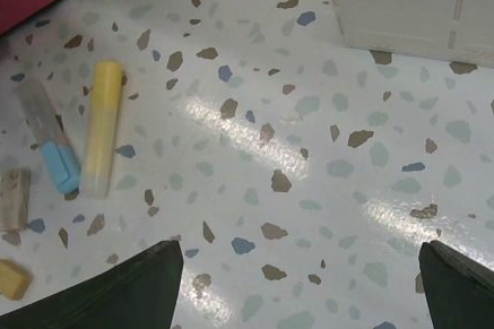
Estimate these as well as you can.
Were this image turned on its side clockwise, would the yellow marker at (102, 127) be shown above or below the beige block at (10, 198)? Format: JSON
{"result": "below"}
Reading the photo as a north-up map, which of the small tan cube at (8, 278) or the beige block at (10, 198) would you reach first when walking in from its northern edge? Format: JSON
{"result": "the beige block"}
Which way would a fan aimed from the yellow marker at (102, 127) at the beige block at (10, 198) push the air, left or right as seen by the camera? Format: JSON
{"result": "left"}
